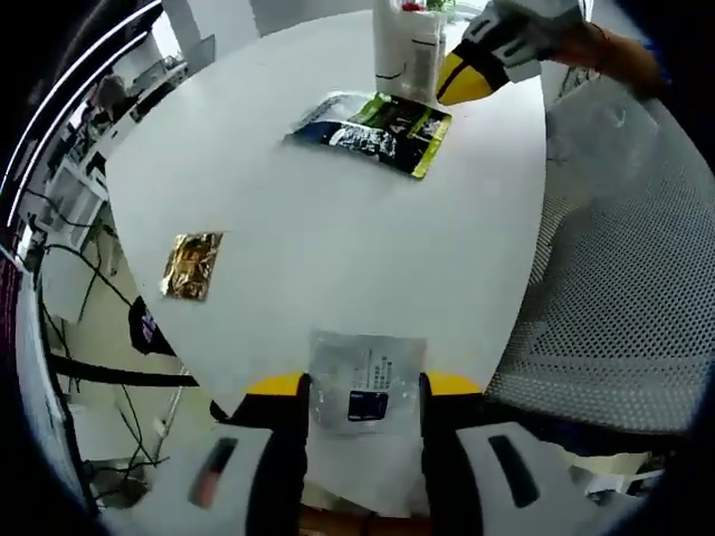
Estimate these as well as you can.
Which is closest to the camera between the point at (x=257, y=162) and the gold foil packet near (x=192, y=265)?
The gold foil packet near (x=192, y=265).
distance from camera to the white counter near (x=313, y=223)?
17.4 centimeters.
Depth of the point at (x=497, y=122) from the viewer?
21.5 centimeters.
